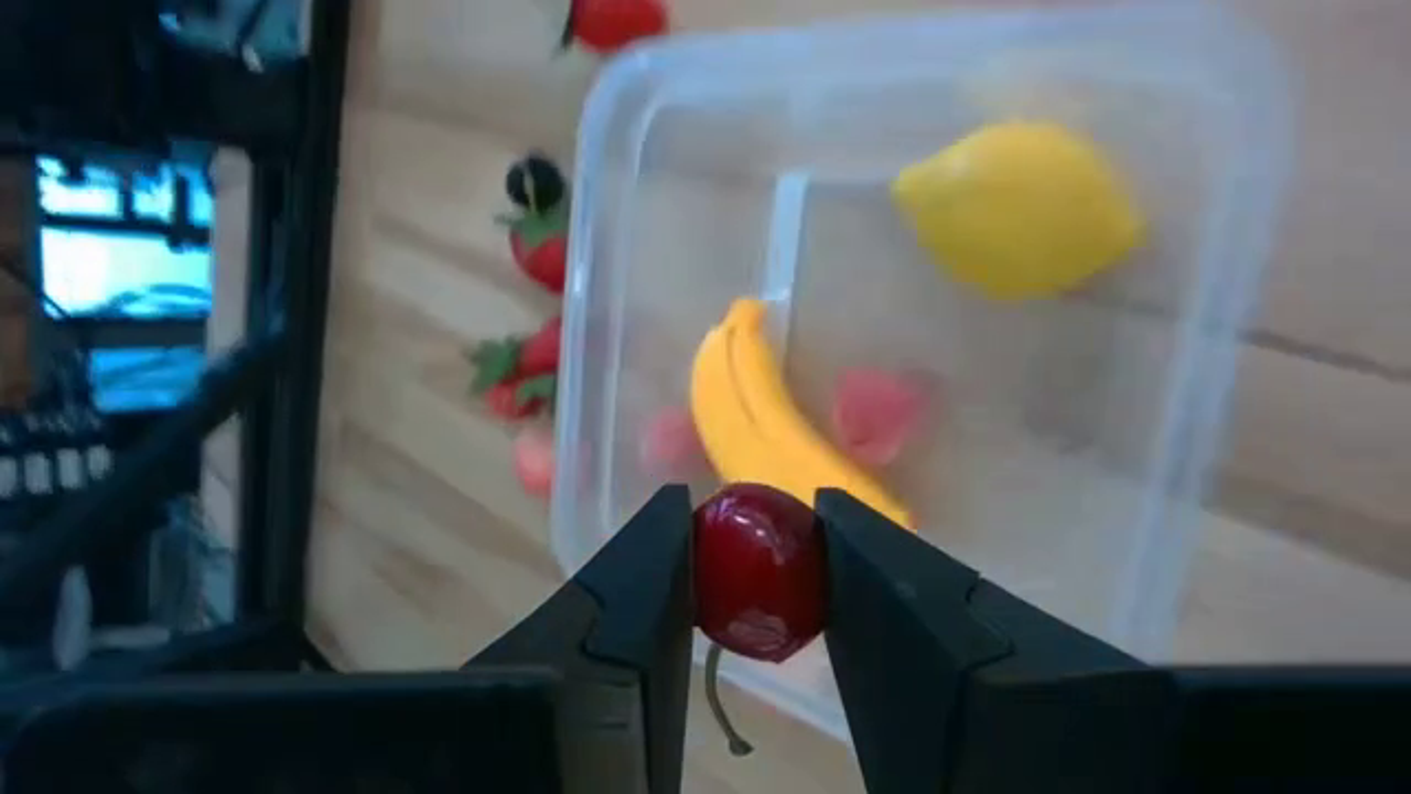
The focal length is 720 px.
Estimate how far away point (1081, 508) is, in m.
0.21
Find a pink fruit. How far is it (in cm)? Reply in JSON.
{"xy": [878, 398], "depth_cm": 23.0}
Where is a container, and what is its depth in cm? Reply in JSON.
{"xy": [752, 131], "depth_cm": 25.5}
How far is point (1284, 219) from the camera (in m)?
0.17
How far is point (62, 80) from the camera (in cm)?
33.1
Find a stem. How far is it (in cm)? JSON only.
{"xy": [741, 748], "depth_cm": 28.4}
